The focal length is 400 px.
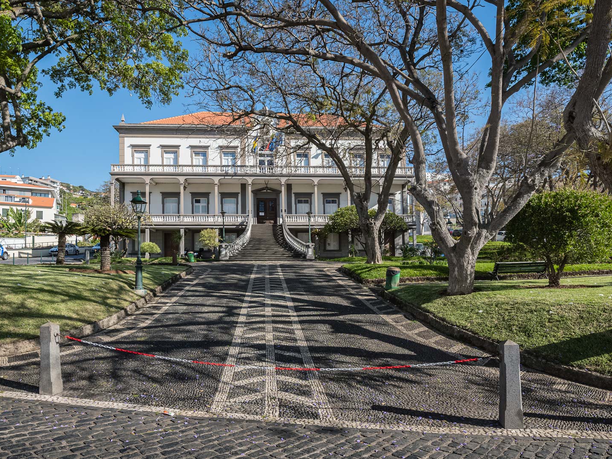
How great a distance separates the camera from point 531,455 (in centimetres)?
321

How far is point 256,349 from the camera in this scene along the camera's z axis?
6.16 meters

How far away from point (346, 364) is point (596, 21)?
5.94 m

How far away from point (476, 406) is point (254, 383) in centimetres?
251

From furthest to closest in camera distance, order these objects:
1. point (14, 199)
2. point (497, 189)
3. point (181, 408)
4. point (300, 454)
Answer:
point (14, 199)
point (497, 189)
point (181, 408)
point (300, 454)

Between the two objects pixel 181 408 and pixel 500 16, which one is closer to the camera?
pixel 181 408

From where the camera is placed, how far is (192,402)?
4249 millimetres

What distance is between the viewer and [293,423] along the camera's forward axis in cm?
380

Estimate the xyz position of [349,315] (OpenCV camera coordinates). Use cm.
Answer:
(97, 188, 869)

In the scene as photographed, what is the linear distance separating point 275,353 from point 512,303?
14.8 ft

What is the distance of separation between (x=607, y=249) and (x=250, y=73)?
11.9 metres

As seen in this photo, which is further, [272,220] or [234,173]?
[272,220]

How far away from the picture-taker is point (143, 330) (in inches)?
292

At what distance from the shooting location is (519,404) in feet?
12.2

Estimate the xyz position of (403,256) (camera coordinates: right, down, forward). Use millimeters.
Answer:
(5409, 1522, 21956)

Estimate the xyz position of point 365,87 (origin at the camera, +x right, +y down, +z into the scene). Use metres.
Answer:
(2.21, -5.25, 14.64)

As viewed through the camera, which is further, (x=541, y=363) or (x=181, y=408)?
(x=541, y=363)

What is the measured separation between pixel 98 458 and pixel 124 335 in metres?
4.38

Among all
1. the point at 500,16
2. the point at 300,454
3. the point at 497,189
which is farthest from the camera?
the point at 497,189

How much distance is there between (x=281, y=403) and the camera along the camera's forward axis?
4262 mm

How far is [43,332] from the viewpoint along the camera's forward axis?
177 inches

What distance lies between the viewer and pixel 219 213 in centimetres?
3047

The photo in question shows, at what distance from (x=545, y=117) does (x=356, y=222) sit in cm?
1120
